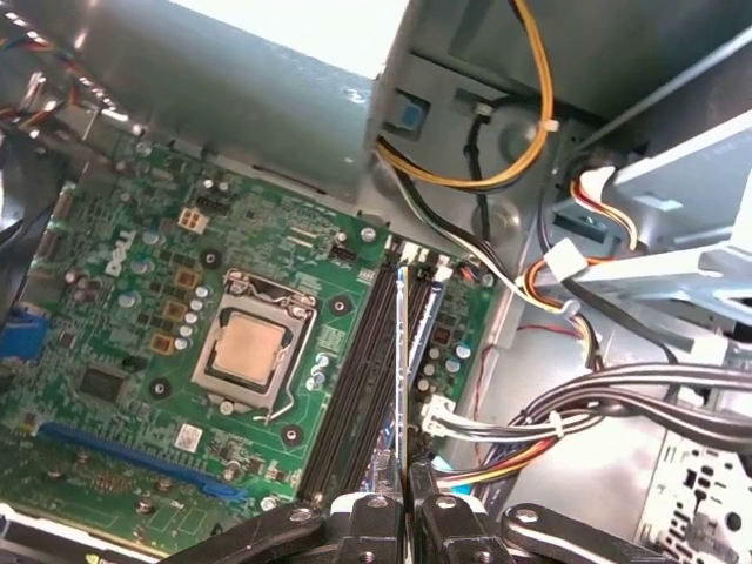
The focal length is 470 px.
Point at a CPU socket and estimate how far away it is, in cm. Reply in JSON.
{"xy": [262, 323], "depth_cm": 25.3}
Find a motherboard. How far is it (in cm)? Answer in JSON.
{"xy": [196, 296], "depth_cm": 25.4}
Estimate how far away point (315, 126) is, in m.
0.172
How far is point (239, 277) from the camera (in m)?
0.254
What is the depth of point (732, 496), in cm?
25.1
